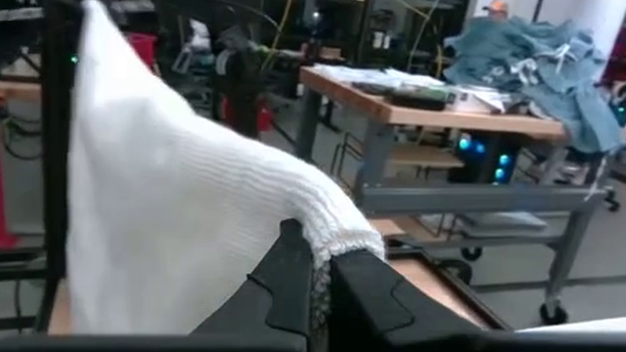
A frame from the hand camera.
What distance is the point at (373, 343) from the camera at? Report lengths in feet.
0.2 ft.
Estimate the real-world distance between the point at (527, 267) and the point at (538, 50). Report lengths in feet.
4.8 ft.
Give the depth of the point at (401, 310) relative to the camera. Report lengths in feet.
0.2 ft.
Camera distance of the point at (538, 50)? Report lengths in feet.
5.6 ft.
Out of the point at (523, 37) and the point at (527, 267), which is closer in?
The point at (523, 37).
the point at (286, 275) further from lens than the point at (343, 59)
No.
